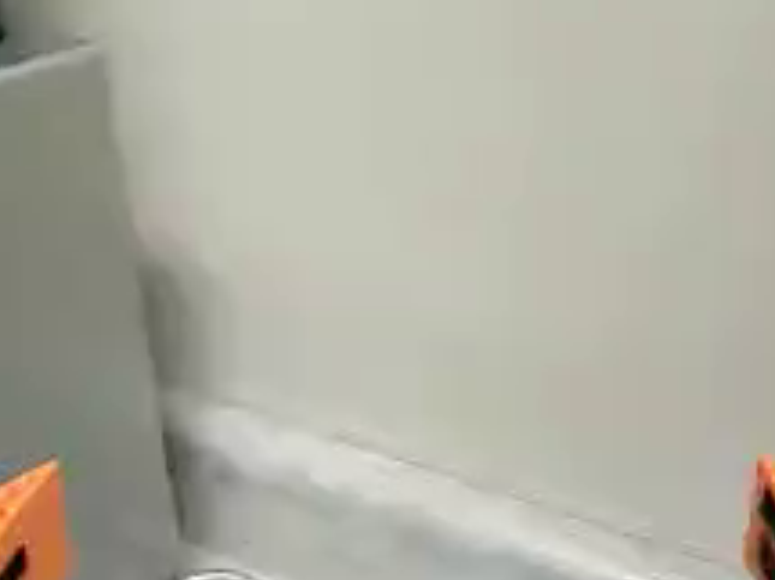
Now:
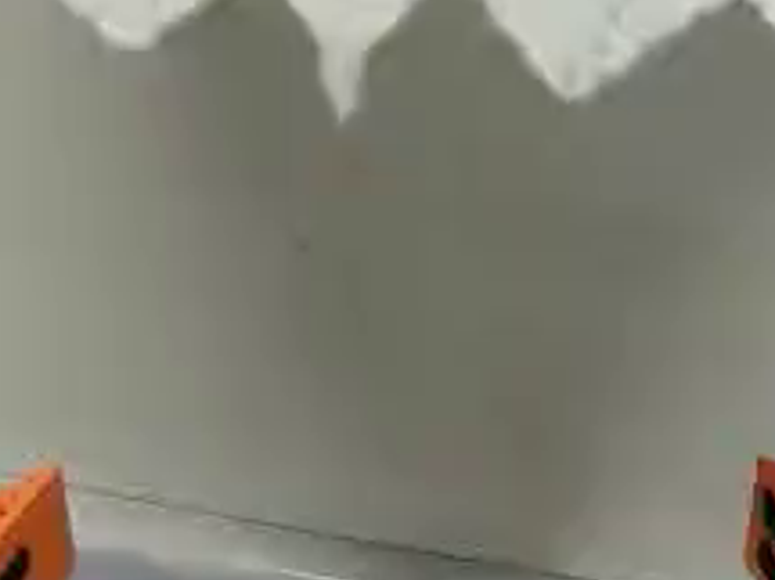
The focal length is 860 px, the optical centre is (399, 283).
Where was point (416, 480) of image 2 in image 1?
out of view
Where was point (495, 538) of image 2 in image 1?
out of view
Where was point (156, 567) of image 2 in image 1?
out of view
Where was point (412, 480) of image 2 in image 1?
out of view
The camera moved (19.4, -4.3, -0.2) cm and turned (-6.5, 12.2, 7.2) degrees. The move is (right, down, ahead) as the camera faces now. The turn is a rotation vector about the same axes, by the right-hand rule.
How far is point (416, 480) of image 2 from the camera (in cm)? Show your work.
Match in image 1: out of view, so can't triangulate
Depth by eye ≈ 39.4 cm
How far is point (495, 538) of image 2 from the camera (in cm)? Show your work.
Match in image 1: out of view, so can't triangulate
Depth by eye ≈ 40.5 cm
